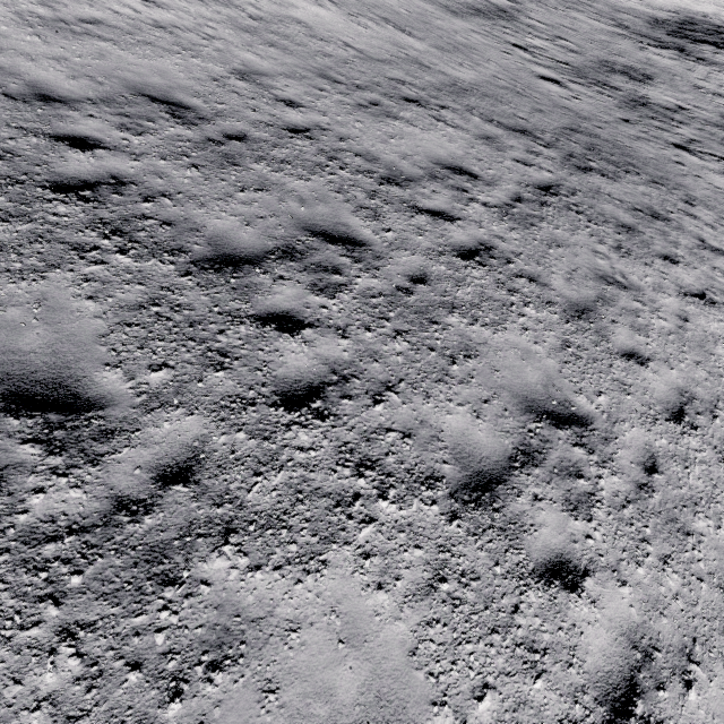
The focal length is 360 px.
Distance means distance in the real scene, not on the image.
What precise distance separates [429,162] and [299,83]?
3491mm

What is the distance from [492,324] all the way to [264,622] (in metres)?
4.63

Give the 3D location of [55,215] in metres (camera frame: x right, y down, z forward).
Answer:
(-3.68, -1.76, 4.35)

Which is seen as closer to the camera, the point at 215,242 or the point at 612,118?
the point at 215,242

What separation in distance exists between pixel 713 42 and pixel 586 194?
41.1 m

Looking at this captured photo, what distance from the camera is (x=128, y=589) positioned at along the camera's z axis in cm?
269

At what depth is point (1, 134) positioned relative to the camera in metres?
4.83

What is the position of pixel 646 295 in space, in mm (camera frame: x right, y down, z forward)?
(5716, -1330, 7273)

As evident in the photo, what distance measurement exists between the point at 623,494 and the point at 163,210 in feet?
23.1

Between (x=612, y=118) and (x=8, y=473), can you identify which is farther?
(x=612, y=118)

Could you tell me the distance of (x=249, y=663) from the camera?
8.71 feet

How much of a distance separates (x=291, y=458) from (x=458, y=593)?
2.00 metres

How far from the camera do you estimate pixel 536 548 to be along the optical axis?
150 inches

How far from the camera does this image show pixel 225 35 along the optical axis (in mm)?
8367

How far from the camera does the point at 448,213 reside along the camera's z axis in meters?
6.88

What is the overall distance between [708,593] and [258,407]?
18.2ft

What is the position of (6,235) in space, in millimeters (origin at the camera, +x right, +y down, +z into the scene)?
(-3943, -1398, 4012)

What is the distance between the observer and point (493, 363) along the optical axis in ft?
16.5

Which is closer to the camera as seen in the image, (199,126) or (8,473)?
(8,473)

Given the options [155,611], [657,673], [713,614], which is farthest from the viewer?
[713,614]

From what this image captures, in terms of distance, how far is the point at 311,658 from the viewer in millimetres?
2777

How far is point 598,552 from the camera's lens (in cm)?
402

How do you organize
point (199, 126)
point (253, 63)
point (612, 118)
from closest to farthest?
point (199, 126) < point (253, 63) < point (612, 118)
